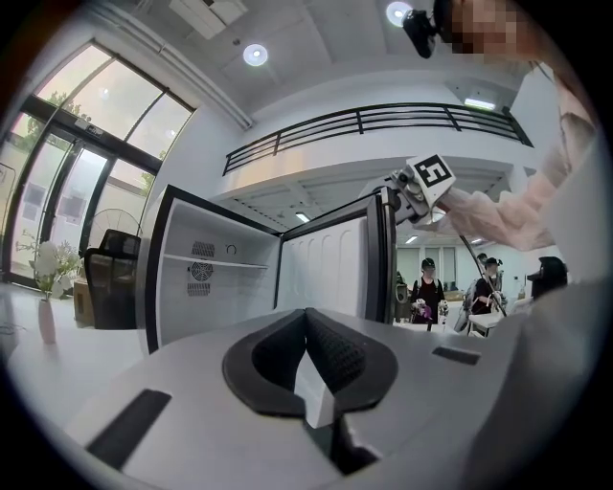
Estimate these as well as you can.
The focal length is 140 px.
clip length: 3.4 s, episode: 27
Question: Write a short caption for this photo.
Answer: Gripper facing an open mini fridge

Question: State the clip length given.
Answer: The clip length is 3.4 s.

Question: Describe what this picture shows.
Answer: A fisheye view over a gripper's black jaws shows a small open fridge in a bright, high-ceilinged room, with a person reaching in from the right using another device and more people in the background.

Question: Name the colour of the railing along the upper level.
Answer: Black

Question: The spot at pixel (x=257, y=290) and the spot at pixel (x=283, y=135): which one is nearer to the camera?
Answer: the spot at pixel (x=257, y=290)

